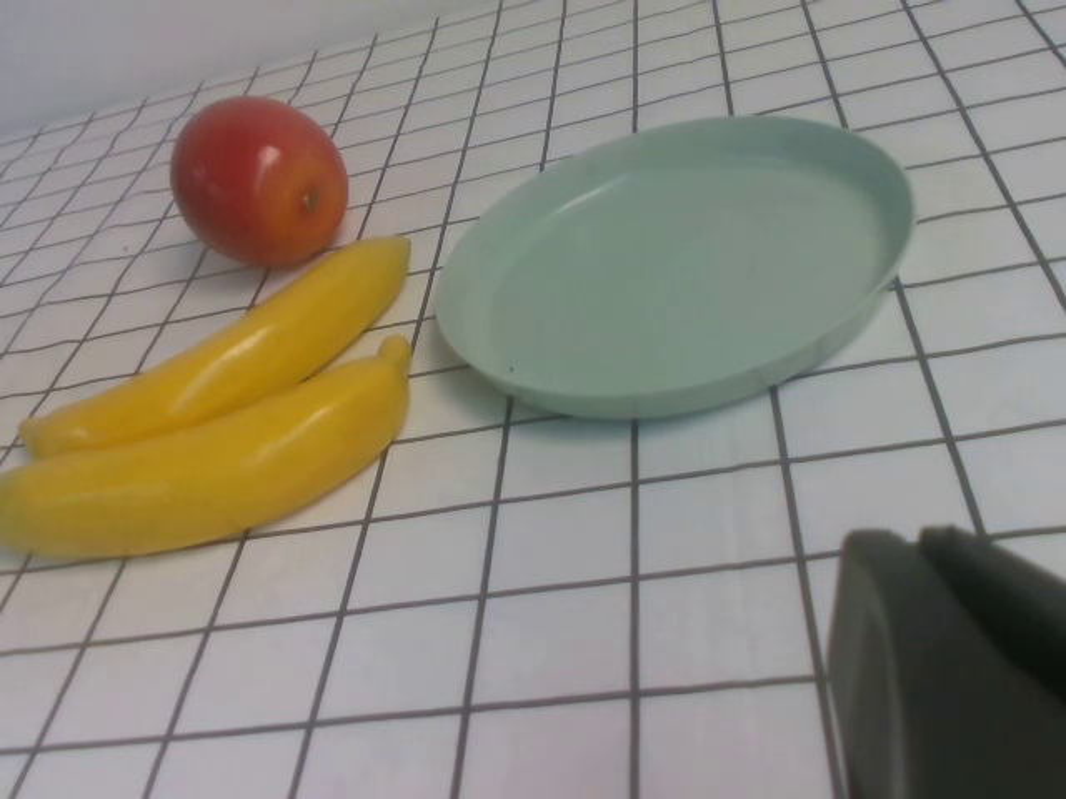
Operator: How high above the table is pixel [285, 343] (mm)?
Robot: about 26 mm
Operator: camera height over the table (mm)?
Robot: about 239 mm
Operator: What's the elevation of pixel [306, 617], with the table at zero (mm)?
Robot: about 0 mm
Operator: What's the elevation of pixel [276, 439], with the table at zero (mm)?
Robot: about 31 mm
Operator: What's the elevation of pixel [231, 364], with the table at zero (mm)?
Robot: about 31 mm
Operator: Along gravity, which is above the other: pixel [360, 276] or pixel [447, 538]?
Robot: pixel [360, 276]
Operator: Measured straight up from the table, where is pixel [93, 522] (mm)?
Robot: about 23 mm
